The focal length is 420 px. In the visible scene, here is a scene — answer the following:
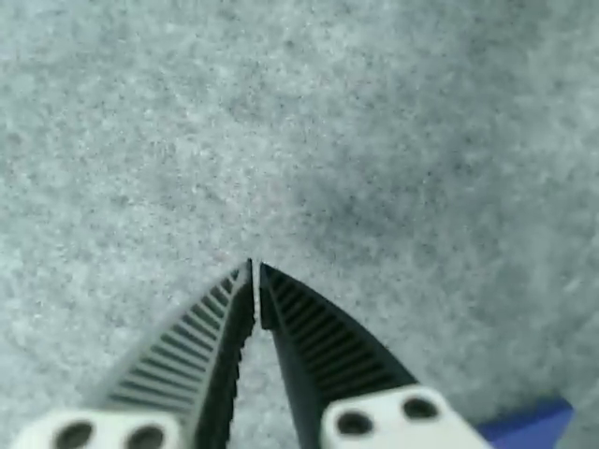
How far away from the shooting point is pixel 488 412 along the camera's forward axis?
170 mm

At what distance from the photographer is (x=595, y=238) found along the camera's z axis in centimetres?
15.5

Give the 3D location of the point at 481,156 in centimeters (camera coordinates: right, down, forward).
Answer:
(6.6, -2.2, 14.7)

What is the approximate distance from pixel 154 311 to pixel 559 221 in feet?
0.49

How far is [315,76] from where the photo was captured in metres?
0.14

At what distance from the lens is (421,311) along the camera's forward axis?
16.0 centimetres

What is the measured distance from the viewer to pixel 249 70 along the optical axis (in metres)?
0.14

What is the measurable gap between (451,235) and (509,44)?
6.6cm

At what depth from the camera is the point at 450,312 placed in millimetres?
160

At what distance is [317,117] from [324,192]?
0.03 meters

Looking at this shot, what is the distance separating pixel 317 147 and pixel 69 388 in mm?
130

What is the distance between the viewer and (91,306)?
0.515 ft

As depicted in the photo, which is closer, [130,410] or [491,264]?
[130,410]

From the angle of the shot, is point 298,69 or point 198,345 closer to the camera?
point 198,345

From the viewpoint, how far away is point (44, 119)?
144 millimetres

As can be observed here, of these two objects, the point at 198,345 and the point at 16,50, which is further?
the point at 16,50

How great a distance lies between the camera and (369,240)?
6.01 inches

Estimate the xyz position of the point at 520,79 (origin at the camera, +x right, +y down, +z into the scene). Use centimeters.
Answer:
(7.7, -4.7, 14.3)

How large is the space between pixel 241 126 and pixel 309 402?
0.308 feet

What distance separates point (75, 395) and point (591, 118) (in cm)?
21.2

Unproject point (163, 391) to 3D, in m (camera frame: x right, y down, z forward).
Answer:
(-0.024, 0.032, 0.080)
